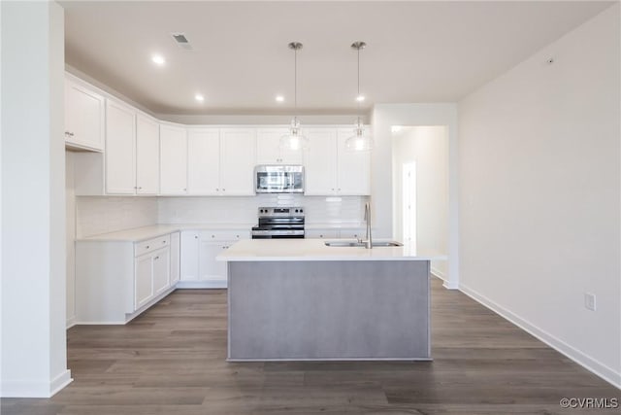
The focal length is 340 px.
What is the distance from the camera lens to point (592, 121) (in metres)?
2.58

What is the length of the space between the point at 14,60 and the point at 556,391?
14.0ft

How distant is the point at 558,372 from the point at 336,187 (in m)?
3.35

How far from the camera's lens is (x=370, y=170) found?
506cm

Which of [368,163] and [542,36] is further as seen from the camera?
[368,163]

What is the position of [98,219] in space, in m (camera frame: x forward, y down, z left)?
(3.94, 0.14, 2.47)

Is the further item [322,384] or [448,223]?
[448,223]

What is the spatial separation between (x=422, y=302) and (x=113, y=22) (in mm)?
3309

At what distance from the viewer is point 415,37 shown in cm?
287

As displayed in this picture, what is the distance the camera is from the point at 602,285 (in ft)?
8.22

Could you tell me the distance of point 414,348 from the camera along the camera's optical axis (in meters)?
2.74

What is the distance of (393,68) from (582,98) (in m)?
1.66

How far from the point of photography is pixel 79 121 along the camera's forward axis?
10.4ft

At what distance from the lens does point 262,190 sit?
5.04 meters

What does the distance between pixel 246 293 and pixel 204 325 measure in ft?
3.69

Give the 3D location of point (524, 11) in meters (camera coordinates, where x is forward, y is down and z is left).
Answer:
(2.49, -1.44, -1.58)

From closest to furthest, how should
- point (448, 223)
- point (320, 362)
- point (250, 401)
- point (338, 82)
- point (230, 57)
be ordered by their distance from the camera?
point (250, 401)
point (320, 362)
point (230, 57)
point (338, 82)
point (448, 223)

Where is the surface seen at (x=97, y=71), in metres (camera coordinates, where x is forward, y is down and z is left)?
(3.69, -1.48, 2.32)

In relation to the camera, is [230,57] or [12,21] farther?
[230,57]

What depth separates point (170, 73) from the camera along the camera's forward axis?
12.2 feet

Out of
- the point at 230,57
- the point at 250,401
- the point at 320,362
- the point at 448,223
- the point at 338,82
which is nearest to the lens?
the point at 250,401

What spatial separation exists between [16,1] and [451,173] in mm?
4782

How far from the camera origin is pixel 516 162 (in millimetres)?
3484
